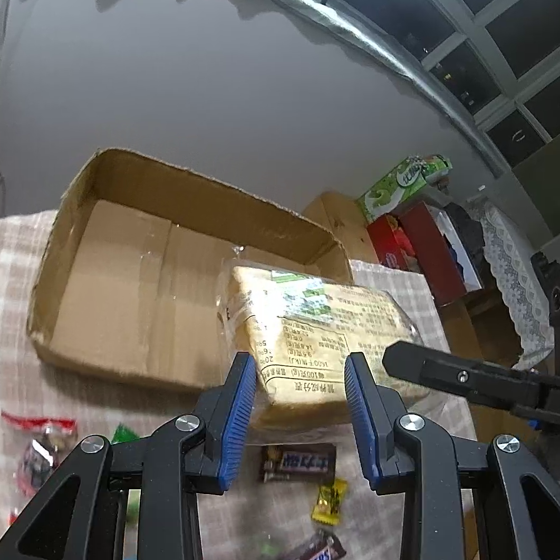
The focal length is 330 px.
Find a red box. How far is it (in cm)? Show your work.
Location: (406, 243)
Edge pixels: (376, 254), (410, 241)
Span in the image = √((410 - 376)² + (254 - 241)²) = 36 px
Actual span ≈ 11.0 cm
Depth = focal length · actual span / span in the image = 330 · 11.0 / 36 = 100.8 cm
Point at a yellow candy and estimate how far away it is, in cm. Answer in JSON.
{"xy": [329, 502], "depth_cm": 24.0}
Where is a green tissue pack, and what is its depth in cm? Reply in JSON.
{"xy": [401, 180], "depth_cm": 91.5}
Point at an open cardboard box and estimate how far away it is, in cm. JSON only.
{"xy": [108, 264], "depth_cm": 23.0}
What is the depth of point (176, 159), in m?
0.69
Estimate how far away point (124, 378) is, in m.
0.17
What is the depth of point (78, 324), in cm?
19.6
